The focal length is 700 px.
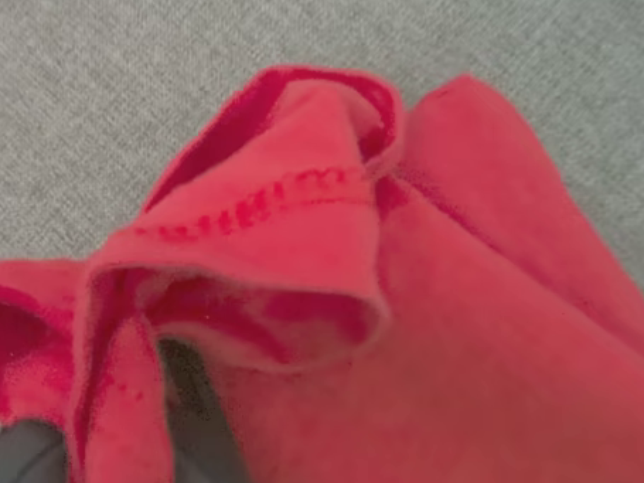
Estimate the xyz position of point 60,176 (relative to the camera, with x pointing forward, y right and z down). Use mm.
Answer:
(154, -60, -15)

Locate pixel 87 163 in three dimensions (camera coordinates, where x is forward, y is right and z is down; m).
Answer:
(0.154, -0.053, -0.018)

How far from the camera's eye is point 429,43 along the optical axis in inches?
6.39

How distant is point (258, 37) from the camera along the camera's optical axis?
16.0 centimetres

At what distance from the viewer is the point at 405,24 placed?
0.163 m

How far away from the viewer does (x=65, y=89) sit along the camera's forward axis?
0.514 ft

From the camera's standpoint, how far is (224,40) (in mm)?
160

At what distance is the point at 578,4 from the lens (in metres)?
0.166

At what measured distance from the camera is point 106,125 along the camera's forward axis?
156mm

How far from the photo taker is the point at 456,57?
0.531ft

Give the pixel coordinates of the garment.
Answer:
[474,419]
